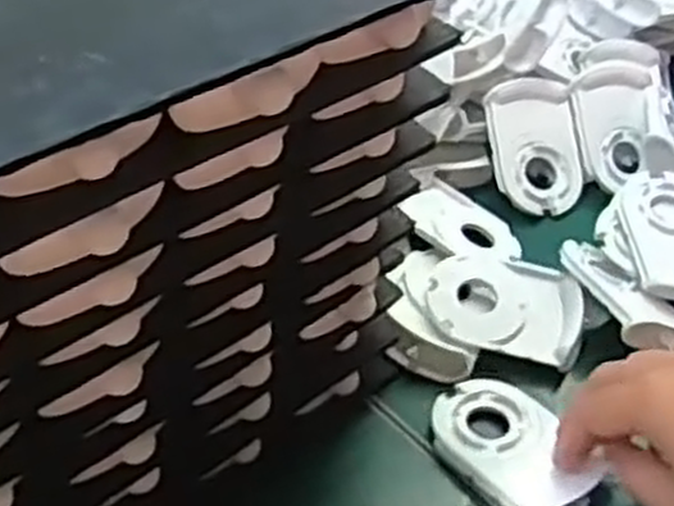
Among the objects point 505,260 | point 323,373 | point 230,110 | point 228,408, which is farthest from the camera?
point 505,260

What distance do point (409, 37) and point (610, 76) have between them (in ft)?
1.077

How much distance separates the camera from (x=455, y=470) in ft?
1.581

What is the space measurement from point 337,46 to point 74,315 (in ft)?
0.418

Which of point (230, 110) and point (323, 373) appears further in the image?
point (323, 373)

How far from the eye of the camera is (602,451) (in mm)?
460

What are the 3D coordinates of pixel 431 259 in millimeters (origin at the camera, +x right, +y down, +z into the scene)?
(53, 3, 564)

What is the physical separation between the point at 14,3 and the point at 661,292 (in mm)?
386

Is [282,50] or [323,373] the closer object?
[282,50]

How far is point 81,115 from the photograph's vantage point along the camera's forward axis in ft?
0.892

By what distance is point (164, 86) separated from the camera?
28.4 centimetres

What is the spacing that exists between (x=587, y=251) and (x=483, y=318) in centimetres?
8.3

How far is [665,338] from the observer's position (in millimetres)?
525

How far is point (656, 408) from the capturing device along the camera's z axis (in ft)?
1.310

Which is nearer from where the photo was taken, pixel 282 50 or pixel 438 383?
pixel 282 50

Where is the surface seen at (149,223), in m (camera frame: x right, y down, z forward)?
(-0.061, -0.010, 0.326)

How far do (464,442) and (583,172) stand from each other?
21.8 centimetres

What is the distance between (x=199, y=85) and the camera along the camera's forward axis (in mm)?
287

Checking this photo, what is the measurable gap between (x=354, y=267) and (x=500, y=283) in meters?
0.139

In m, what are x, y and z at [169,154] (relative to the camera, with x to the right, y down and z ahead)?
(-0.053, -0.031, 0.315)

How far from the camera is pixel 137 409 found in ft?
1.286

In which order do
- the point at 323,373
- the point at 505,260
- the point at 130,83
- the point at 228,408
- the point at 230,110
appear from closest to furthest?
1. the point at 130,83
2. the point at 230,110
3. the point at 228,408
4. the point at 323,373
5. the point at 505,260

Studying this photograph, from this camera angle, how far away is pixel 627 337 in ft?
1.685
